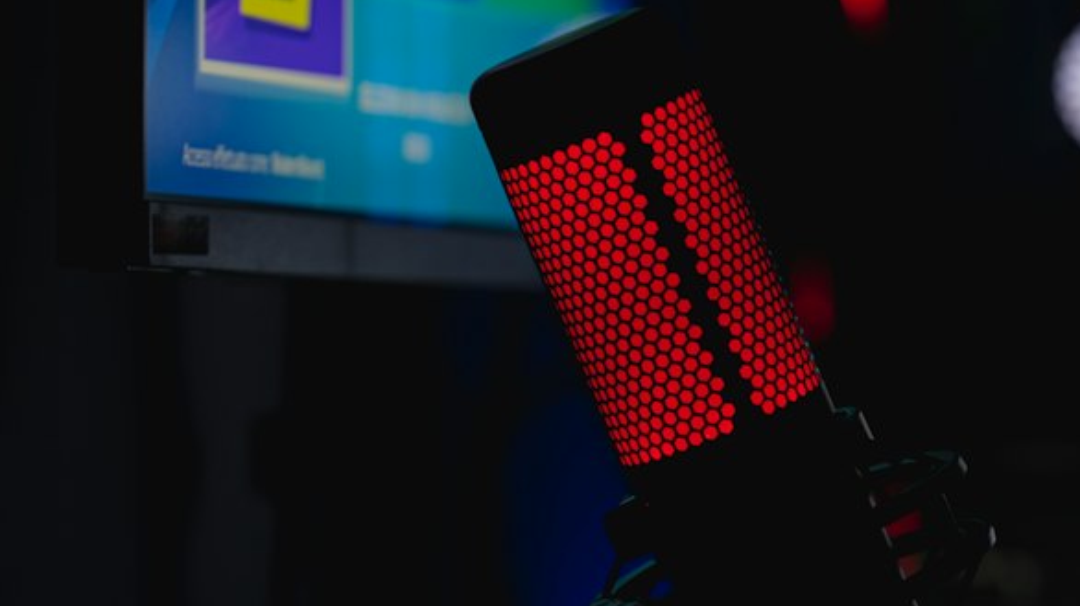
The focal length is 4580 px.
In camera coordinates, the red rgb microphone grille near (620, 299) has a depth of ninety centimetres.
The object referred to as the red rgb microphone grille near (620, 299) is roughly six centimetres long.
